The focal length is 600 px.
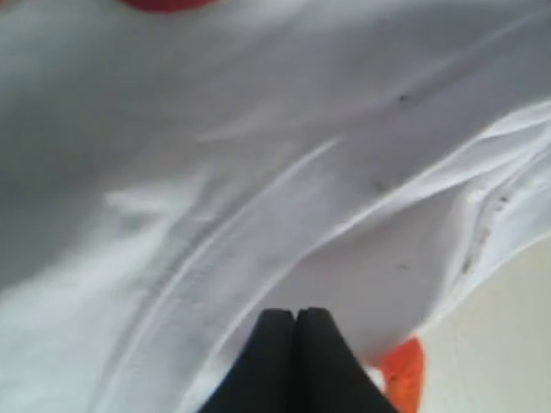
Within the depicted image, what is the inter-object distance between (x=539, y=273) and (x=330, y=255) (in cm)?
8.8

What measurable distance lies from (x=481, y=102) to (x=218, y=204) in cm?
8.7

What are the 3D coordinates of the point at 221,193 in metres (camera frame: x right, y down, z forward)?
(-0.016, -0.004, 0.174)

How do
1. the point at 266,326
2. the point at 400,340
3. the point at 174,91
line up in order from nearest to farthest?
the point at 266,326 → the point at 174,91 → the point at 400,340

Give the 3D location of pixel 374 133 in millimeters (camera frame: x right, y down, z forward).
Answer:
(30, -22, 182)

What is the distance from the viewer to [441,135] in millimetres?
182

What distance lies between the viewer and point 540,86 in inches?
7.26

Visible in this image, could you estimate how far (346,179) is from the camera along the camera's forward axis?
0.596ft

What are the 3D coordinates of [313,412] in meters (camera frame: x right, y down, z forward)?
(0.005, 0.028, 0.083)

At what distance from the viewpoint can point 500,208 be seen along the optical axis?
207mm

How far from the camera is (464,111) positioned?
0.601 ft

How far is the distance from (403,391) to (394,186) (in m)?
0.088

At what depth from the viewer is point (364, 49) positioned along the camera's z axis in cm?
17.6

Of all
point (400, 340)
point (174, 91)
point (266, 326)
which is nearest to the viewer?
point (266, 326)

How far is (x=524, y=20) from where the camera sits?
0.188m

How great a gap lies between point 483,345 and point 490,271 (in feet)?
0.107

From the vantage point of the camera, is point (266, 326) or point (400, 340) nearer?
point (266, 326)

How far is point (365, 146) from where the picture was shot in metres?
0.182

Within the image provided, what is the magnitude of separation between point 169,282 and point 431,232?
0.088 metres

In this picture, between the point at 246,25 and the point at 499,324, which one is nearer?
the point at 246,25

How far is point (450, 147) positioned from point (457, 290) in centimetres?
5.8

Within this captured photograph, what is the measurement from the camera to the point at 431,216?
0.200 metres

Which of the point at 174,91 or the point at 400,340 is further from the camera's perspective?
the point at 400,340
